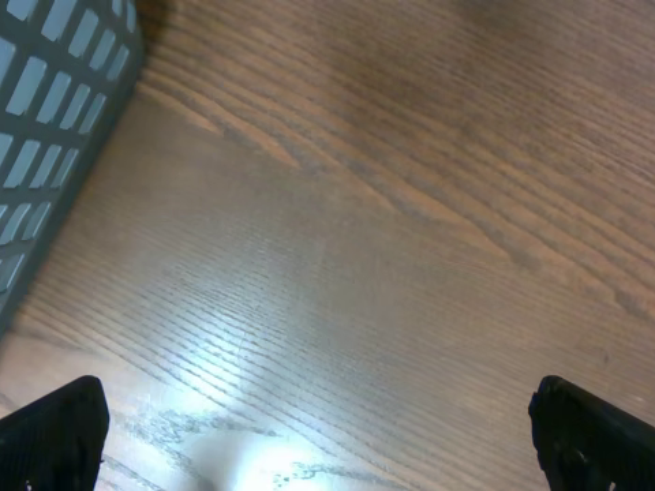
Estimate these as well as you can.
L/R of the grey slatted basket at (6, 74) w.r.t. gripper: Left.
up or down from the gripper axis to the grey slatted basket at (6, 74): Up.
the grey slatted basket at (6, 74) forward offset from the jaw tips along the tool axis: 12 centimeters.
